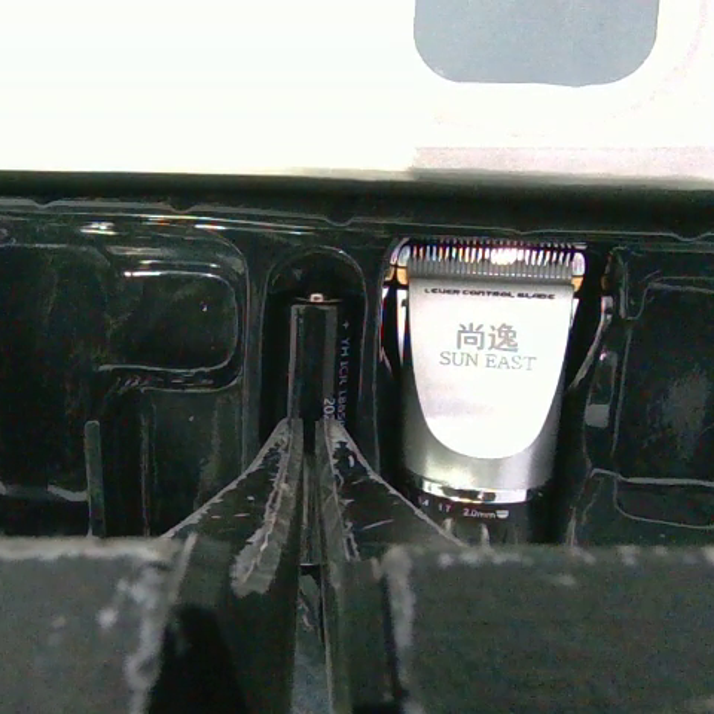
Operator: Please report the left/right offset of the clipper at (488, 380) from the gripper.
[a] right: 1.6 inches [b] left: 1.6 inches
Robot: a
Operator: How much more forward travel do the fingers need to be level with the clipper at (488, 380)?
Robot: 0.4 inches
